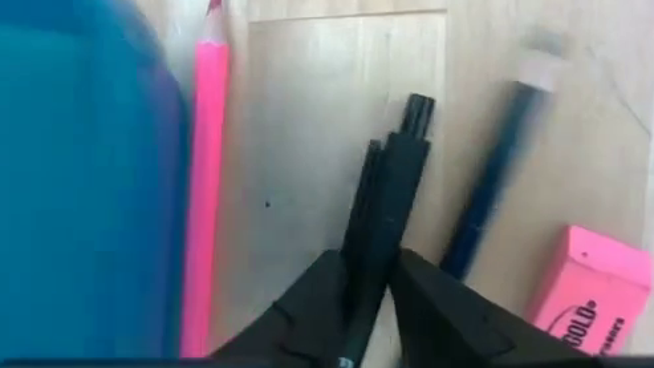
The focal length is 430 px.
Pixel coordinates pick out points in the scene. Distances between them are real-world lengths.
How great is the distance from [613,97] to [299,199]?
7.4cm

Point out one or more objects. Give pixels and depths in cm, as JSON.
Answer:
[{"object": "thin black pen", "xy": [384, 206], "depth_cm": 9.7}, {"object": "pink eraser", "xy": [590, 283], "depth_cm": 9.8}, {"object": "pink pencil", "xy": [202, 165], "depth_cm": 10.3}]

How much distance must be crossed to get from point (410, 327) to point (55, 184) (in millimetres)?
94

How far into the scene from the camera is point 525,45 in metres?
0.093

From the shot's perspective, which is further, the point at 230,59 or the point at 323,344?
the point at 230,59

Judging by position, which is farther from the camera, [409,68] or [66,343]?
[66,343]

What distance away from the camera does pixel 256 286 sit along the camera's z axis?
0.110 m

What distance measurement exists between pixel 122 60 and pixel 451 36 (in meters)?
0.076

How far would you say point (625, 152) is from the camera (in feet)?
0.309

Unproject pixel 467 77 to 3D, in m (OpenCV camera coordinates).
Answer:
(0.031, -0.023, 0.095)

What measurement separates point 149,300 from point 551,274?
0.330 ft

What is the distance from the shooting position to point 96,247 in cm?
11.1

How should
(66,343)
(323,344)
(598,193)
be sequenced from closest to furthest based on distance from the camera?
(323,344) < (598,193) < (66,343)

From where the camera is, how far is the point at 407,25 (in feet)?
0.312

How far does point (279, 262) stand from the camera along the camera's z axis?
108 millimetres

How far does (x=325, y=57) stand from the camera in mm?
98

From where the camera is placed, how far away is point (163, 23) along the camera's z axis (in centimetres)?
10.1

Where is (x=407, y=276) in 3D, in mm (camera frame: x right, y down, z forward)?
(17, 20, 90)
